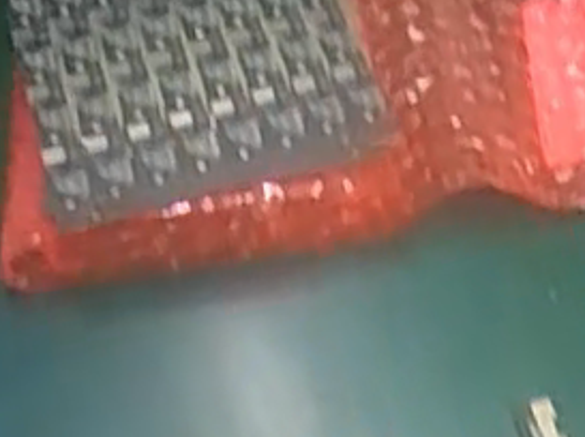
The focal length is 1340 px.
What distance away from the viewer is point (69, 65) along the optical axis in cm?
39.6

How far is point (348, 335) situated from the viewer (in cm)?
35.7

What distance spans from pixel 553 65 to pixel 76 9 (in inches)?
5.76

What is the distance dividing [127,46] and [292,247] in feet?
0.26

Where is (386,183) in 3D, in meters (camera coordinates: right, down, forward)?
(0.026, -0.010, 0.367)

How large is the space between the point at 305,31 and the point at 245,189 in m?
0.06

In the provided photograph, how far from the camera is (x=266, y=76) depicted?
0.39 metres

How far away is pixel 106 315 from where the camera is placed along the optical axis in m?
0.38

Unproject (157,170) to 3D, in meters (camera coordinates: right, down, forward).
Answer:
(-0.037, -0.013, 0.368)

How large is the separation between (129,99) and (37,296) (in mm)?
61

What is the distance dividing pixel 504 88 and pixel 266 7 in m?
0.07

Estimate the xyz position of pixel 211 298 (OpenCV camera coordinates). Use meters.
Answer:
(-0.022, 0.022, 0.372)

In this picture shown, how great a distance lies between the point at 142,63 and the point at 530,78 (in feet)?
0.38

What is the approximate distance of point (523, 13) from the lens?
0.42 metres

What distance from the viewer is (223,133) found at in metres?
0.37

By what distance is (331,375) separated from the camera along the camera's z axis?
35.0 cm

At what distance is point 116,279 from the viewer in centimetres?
37.9

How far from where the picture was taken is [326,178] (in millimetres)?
361
